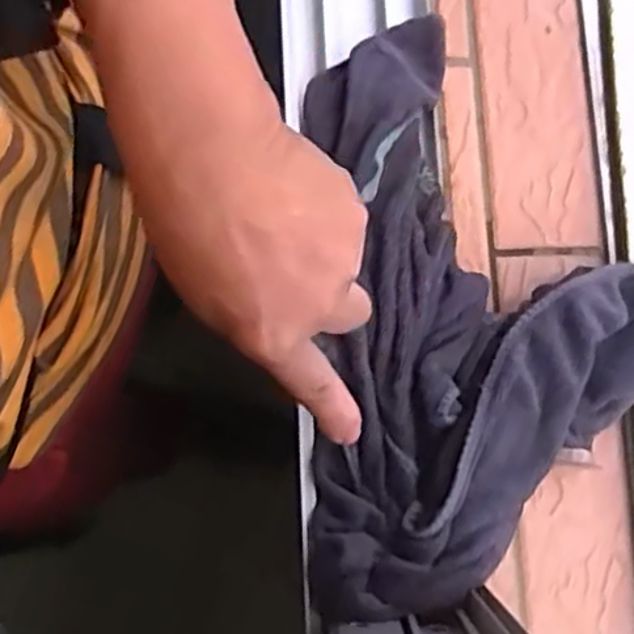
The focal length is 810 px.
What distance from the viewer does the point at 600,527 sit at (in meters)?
0.416

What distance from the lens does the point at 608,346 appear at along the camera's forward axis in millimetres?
403

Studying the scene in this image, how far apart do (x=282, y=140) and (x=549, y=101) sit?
224 millimetres

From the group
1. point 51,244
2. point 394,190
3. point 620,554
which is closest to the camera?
point 51,244

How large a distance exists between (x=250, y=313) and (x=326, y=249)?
0.120 ft

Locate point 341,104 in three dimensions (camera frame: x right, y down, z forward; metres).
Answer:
(0.012, -0.104, 0.391)

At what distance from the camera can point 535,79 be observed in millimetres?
448

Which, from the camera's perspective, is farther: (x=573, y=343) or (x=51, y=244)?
(x=573, y=343)

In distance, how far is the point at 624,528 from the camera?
0.420m

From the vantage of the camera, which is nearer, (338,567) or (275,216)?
(275,216)

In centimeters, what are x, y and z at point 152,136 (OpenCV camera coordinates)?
(-5.5, -6.0, 26.6)

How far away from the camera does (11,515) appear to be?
1.433ft

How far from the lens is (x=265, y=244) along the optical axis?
28.6cm

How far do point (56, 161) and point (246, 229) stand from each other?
89 millimetres

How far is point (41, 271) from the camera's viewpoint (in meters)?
0.324

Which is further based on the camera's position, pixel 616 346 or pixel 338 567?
pixel 616 346

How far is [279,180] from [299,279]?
0.037m

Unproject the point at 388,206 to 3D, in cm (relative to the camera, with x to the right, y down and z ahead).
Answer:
(3.3, -5.2, 37.6)

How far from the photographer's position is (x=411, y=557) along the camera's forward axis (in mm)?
352

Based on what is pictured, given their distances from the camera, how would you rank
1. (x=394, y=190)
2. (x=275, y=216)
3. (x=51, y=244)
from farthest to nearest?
(x=394, y=190), (x=51, y=244), (x=275, y=216)

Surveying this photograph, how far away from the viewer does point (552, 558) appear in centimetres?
40.8

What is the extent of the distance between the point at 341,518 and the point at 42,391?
14.8cm

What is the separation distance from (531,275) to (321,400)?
162 mm
